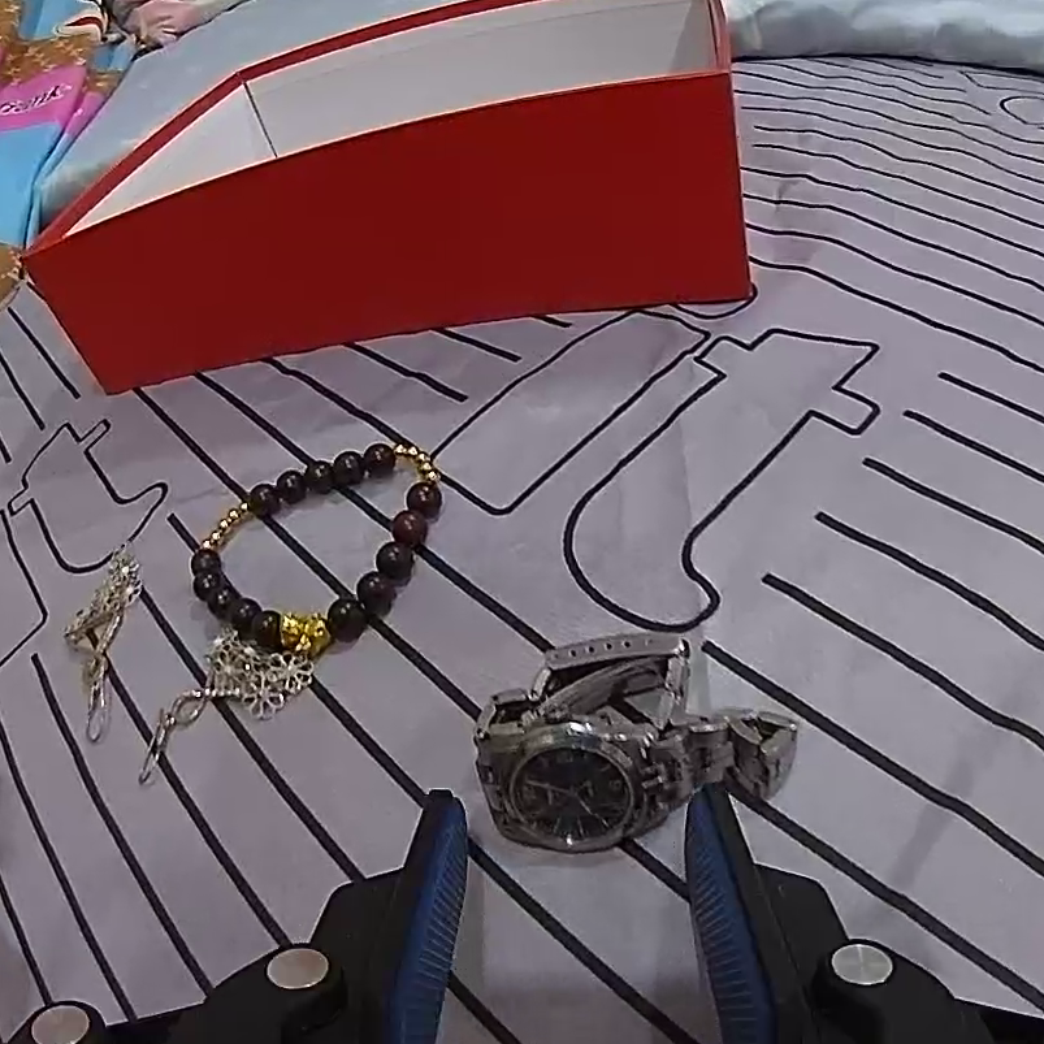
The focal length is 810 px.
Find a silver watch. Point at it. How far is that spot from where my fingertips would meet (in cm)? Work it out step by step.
Where the fingertips would meet: at (581, 840), depth ≈ 12.9 cm
Silver watch: at (610, 745), depth ≈ 12.3 cm
Forward = object depth - fingertip depth = 12.3 - 12.9 = -0.6 cm
Right of the fingertips ≈ 0.4 cm
Down from the fingertips ≈ -1.7 cm
Straight-line distance = sqrt(forward^2 + right^2 + down^2) = sqrt((-0.6)^2 + 0.4^2 + (-1.7)^2) = 1.8 cm
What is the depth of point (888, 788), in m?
0.12
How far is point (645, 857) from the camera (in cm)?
12.7
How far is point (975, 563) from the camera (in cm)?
14.3
